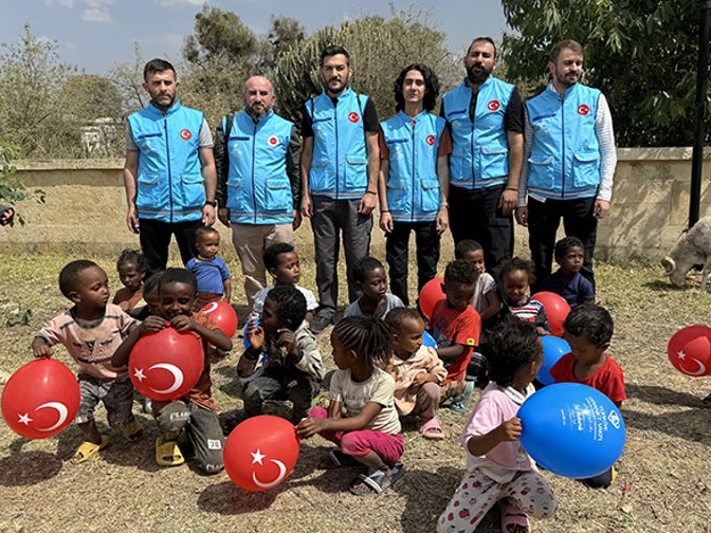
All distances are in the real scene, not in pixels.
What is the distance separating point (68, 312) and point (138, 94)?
713 inches

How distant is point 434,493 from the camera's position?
3.30m

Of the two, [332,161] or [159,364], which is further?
[332,161]

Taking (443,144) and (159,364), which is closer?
(159,364)

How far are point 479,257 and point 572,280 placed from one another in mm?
773

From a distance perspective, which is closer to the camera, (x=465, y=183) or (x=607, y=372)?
(x=607, y=372)

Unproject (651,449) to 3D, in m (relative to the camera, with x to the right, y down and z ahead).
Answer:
(1.66, 1.03, 3.74)

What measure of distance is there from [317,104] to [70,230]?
6240mm

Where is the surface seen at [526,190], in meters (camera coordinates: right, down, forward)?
(1.41, -0.62, 5.46)

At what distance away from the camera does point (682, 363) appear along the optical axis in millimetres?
4248

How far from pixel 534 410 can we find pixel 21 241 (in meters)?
10.1

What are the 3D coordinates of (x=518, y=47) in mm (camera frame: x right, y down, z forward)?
(2454, -3299, 9952)

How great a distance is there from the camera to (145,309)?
4.34 metres

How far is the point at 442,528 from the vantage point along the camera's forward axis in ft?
9.42

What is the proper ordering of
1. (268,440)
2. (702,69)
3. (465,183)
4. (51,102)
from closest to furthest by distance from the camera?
(268,440) → (465,183) → (702,69) → (51,102)

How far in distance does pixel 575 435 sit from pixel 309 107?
3.87 m

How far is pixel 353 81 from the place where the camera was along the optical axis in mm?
18393

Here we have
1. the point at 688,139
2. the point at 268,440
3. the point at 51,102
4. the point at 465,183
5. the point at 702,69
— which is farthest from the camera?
the point at 51,102

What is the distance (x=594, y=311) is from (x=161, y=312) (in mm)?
2235

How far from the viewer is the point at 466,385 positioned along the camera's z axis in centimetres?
436

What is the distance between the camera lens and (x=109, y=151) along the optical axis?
49.4ft

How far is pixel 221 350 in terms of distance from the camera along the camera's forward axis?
363 centimetres

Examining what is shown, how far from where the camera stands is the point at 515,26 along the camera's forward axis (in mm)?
10069
